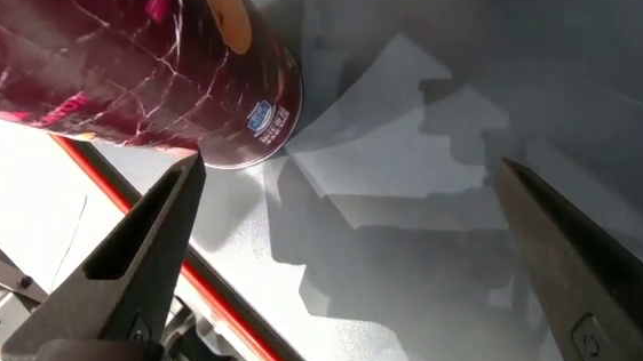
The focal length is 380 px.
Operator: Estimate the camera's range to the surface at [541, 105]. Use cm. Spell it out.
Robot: seventeen centimetres
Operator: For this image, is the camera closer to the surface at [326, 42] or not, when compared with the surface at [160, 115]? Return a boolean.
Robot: false
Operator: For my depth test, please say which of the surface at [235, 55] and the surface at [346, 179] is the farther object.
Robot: the surface at [346, 179]
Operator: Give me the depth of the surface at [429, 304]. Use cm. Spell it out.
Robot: seventeen centimetres
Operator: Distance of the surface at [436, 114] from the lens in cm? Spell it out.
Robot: eighteen centimetres
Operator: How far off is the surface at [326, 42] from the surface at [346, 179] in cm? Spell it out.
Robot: seven centimetres
